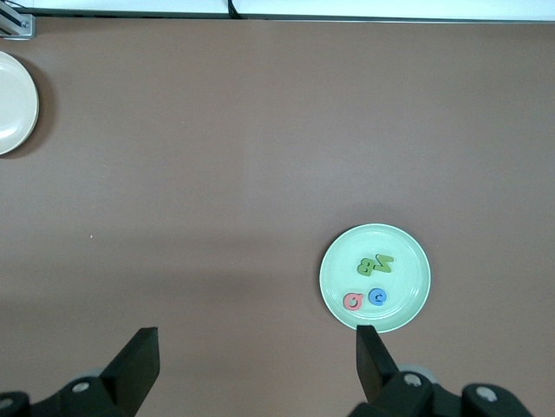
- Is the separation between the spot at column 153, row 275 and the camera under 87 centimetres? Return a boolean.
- true
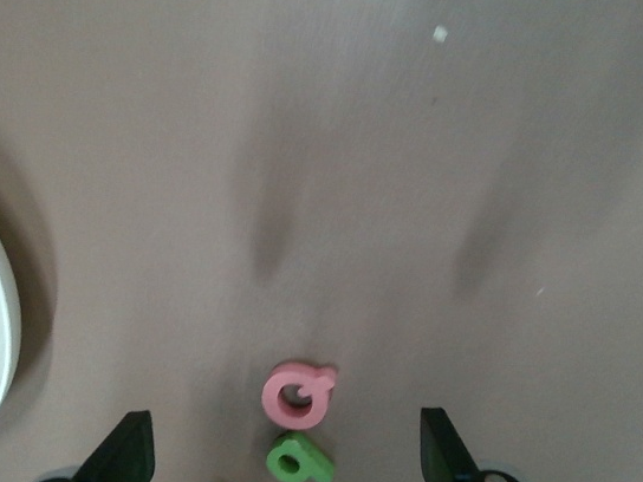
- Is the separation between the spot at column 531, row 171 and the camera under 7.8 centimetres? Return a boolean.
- false
